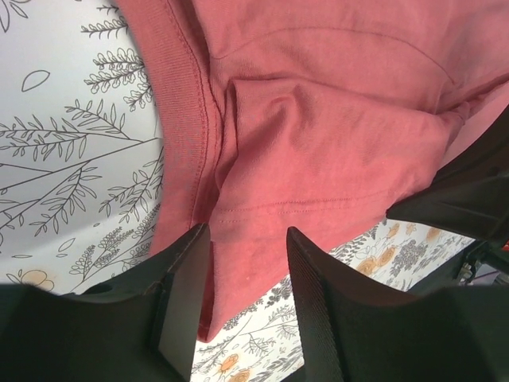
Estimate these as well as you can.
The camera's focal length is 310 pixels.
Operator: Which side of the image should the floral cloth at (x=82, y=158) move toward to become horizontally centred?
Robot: Right.
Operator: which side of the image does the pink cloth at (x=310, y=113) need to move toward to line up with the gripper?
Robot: Left.
